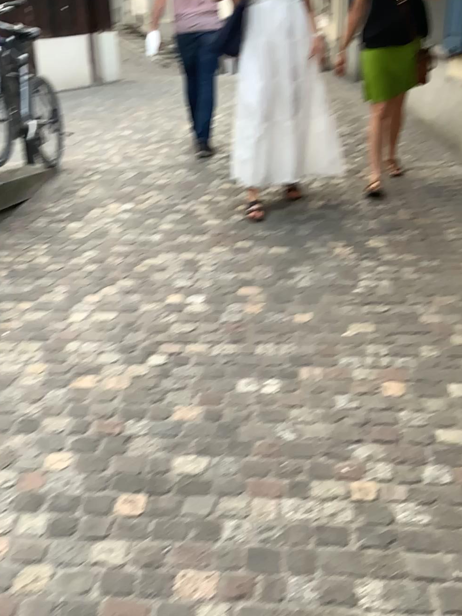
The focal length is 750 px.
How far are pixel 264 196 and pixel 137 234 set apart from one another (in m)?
0.86

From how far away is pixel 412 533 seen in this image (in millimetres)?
1982

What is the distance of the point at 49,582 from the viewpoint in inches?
72.6

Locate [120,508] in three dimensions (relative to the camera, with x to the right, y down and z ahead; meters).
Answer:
(-0.32, 0.57, 2.11)

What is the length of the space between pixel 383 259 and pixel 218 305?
3.21ft

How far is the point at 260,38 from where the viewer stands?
14.5 feet

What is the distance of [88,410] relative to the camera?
260 centimetres

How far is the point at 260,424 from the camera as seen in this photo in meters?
2.48

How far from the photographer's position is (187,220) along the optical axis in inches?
179

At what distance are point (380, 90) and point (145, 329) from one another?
2.57m

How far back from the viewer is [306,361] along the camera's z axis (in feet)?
9.41

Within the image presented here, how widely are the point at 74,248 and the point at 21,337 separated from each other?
1.10 m

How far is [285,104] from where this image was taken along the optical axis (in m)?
4.55

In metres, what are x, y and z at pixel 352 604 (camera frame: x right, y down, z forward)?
(0.29, 0.71, 1.77)

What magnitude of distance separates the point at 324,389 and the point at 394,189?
8.51ft

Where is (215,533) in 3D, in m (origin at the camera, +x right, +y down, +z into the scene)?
(-0.04, 0.61, 2.01)

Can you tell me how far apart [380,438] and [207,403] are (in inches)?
24.0

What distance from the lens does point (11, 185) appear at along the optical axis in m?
4.83
